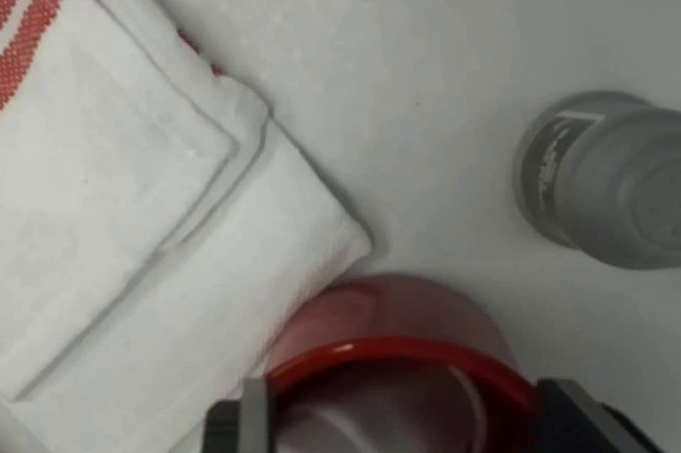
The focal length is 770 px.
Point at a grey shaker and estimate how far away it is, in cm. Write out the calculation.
Position in the image: (650, 181)
Edge pixels: (606, 264), (657, 106)
Size in pixels = √((657 - 606)² + (264 - 106)²) = 166 px
Actual size ≈ 3.6 cm
Depth = focal length × actual size / size in pixels = 770 × 3.6 / 166 = 16.7 cm
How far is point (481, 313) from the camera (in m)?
0.24
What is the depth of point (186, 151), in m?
0.23
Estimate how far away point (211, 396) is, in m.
0.26
